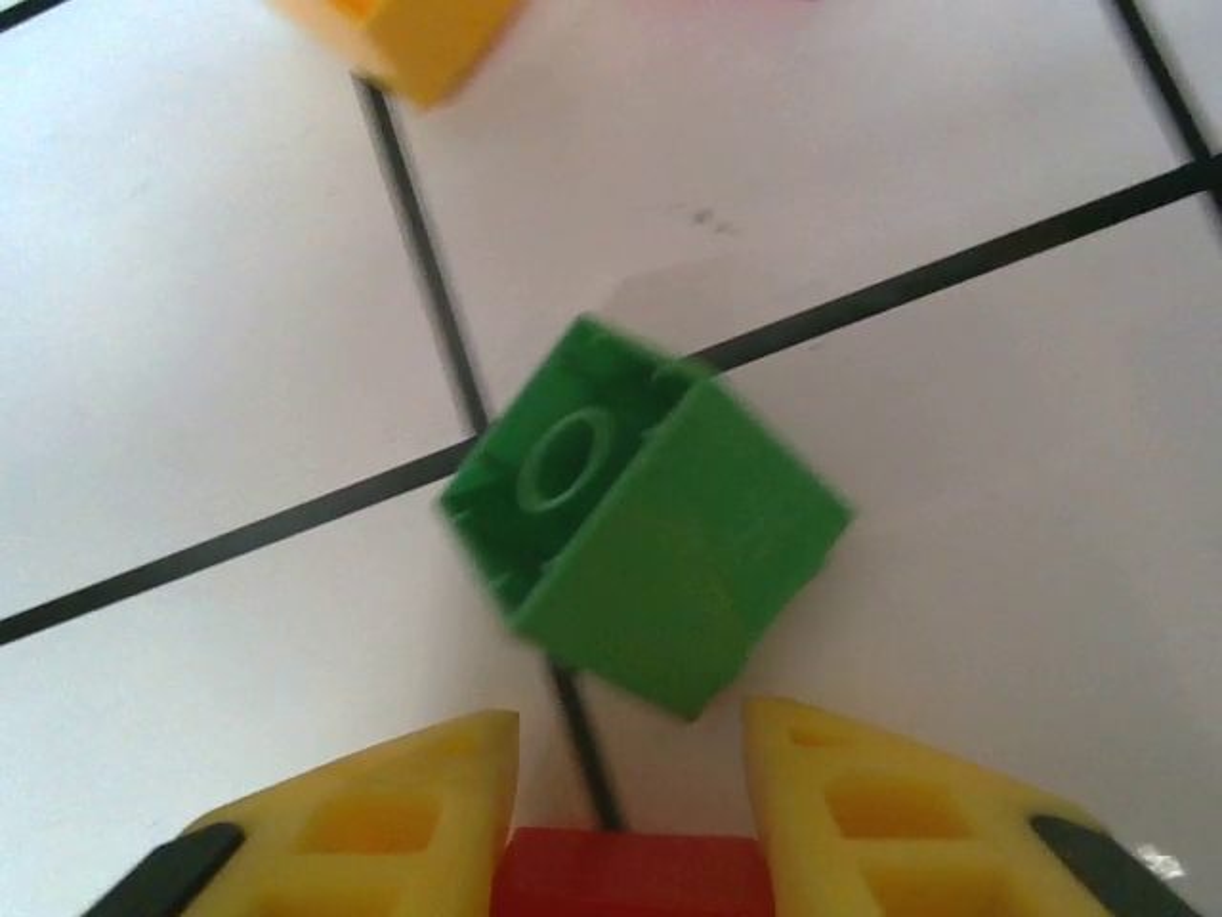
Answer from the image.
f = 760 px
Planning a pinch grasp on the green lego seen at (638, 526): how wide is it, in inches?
roughly 1.6 inches
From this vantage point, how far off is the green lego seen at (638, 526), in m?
roughly 0.077 metres
